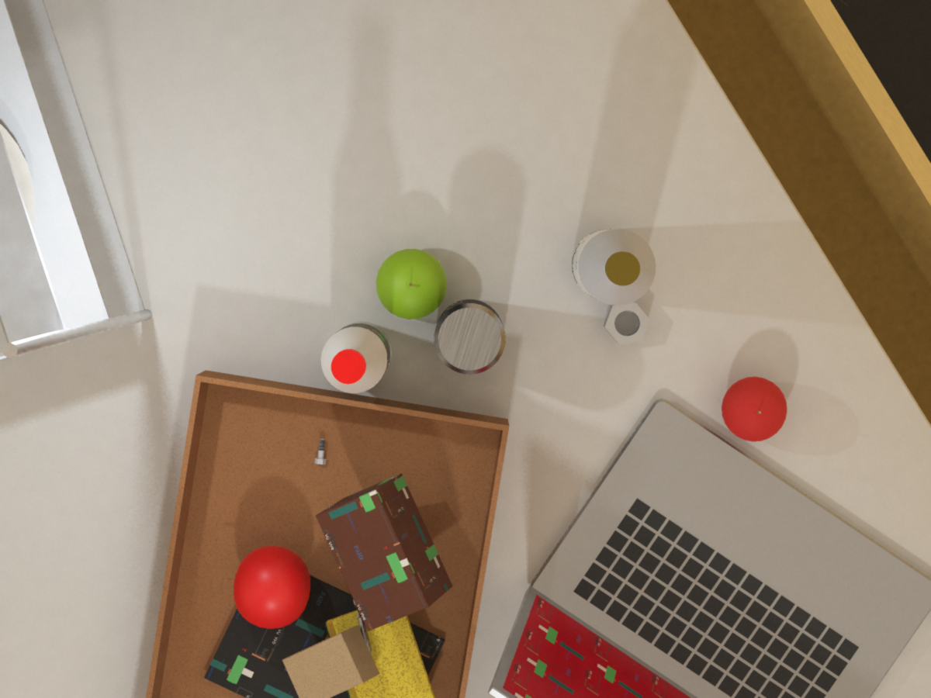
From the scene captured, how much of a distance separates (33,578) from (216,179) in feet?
1.42

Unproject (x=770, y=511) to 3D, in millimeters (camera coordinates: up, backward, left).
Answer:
(-159, -2096, -298)

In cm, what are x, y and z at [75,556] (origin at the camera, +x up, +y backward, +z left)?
(-20.4, -211.1, 38.4)

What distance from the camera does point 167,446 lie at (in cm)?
210.5

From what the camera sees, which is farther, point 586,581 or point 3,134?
point 586,581

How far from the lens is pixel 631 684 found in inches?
80.83

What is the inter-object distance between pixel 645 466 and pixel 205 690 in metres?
0.49

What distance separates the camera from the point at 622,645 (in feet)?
6.90

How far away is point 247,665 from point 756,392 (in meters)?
0.56

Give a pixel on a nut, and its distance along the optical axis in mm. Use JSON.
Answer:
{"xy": [635, 334], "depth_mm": 2078}

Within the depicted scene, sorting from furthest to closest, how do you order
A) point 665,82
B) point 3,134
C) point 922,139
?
point 922,139 → point 665,82 → point 3,134

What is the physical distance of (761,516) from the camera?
82.54 inches

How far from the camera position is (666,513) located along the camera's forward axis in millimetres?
2096

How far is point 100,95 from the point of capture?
208.6cm

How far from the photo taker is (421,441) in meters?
2.10

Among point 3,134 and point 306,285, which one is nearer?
point 3,134

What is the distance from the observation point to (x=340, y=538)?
199.0cm

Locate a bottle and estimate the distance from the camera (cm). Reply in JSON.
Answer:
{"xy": [614, 266], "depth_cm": 187.3}

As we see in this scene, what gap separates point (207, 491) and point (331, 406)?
148 millimetres
